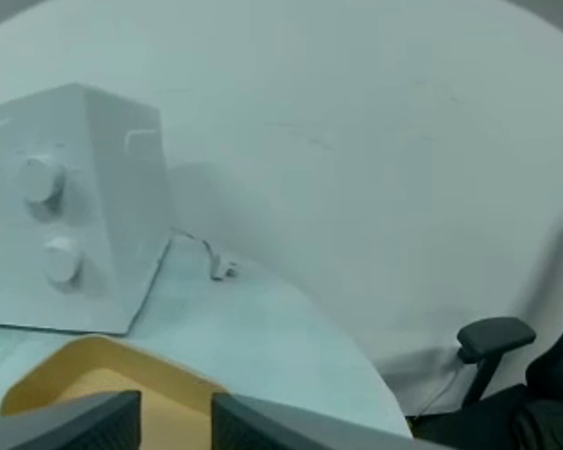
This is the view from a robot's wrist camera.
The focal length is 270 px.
Input: Find the depth of the spot at (x=165, y=259).
(1) 834 millimeters (2) 416 millimeters (3) 208 millimeters (4) 1671 millimeters
Output: 2
Input: How much is the distance from the spot at (x=97, y=208) to the spot at (x=325, y=138)?
(1) 457 millimeters (2) 162 millimeters (3) 769 millimeters (4) 272 millimeters
Output: 1
Input: Quick one: depth of the spot at (x=359, y=402)?
(1) 125 millimeters (2) 211 millimeters
Output: 2
Input: Estimate depth: the spot at (x=97, y=208).
(1) 181 millimeters (2) 264 millimeters
Output: 1
Input: Along the viewing direction, how far away is the spot at (x=325, y=138)?
(1) 142 millimeters (2) 279 millimeters (3) 548 millimeters
Output: 3
Input: Estimate how far from the lens the spot at (x=354, y=133) is.
(1) 163 millimeters (2) 550 millimeters (3) 88 millimeters (4) 299 millimeters
Output: 2
Input: how far away is the spot at (x=327, y=212) from the camera in this shot
(1) 985 millimeters (2) 593 millimeters
Output: 2
